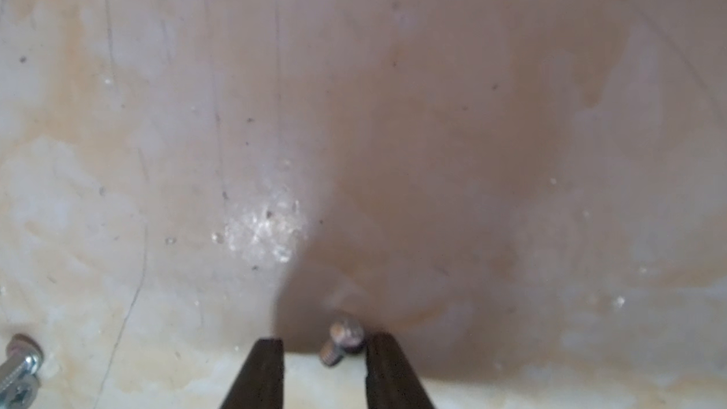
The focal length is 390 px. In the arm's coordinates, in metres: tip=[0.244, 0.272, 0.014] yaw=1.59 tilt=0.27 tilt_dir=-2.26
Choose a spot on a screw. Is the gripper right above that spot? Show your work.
Screw: pixel (21, 365)
Going straight down, the gripper lands at: (325, 349)
Gap right in the image ≈ -0.094 m
Gap up in the image ≈ -0.020 m
Image right, in the arm's axes = (cos(yaw), sin(yaw)) = (cos(1.59), sin(1.59)) = (-0.019, 1.000)
Image up, in the arm's axes = (-sin(yaw), cos(yaw)) = (-1.000, -0.019)
Move = gap right * image right + gap up * image up = -0.094 * (-0.019, 1.000) + (-0.020) * (-1.000, -0.019) = (0.022, -0.094) m
Target = tip + move = (0.244, 0.272) + (0.022, -0.094) = (0.266, 0.178) m
Length of the move = sqrt(0.022^2 + (-0.094)^2) = 0.097 m
Lined up (within 0.02 m)? 0.097 >= 0.02, so no
